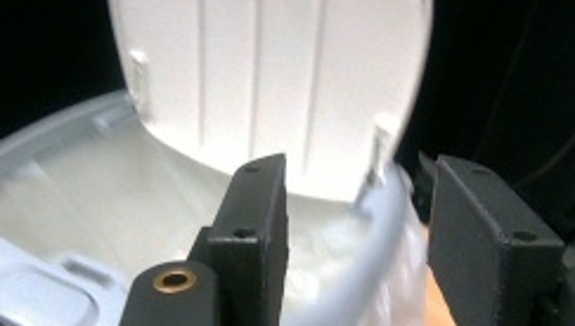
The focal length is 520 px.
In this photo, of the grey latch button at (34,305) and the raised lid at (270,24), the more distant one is the raised lid.
